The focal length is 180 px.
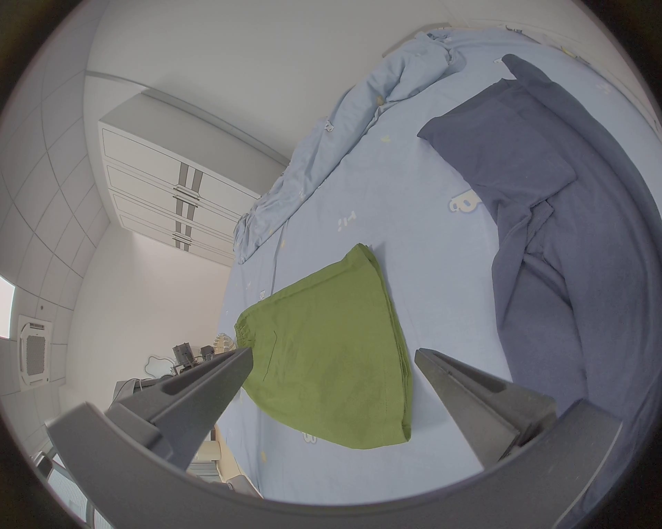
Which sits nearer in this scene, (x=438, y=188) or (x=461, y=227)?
(x=461, y=227)

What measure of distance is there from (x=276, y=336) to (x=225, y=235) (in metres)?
1.70

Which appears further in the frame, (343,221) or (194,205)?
(194,205)

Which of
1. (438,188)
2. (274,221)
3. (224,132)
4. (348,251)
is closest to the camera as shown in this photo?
(438,188)

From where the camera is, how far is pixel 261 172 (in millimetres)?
1304

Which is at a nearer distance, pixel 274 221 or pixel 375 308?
pixel 375 308

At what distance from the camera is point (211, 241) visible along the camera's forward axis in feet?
5.86

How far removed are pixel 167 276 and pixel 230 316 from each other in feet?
6.77

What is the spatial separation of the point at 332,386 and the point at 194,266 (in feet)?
9.20

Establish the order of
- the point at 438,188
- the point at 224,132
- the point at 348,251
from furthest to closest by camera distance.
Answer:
the point at 224,132
the point at 348,251
the point at 438,188

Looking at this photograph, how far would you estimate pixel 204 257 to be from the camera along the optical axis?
212.2 centimetres

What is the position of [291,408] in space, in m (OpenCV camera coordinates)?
(-0.067, 0.246, 0.248)

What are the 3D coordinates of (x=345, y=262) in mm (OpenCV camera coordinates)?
(26, -2, 297)

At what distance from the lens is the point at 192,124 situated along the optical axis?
94.8 centimetres

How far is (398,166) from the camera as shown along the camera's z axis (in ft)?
0.96

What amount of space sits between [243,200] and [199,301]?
77.33 inches

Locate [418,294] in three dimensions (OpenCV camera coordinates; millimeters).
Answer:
(104, 36, 199)

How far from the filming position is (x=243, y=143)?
4.129 feet

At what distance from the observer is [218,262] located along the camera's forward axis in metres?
2.25

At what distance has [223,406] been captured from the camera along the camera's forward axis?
0.06 m

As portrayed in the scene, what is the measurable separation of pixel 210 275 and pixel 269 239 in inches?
88.73

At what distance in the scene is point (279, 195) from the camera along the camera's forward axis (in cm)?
65.2

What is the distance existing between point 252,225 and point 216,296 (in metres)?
2.18
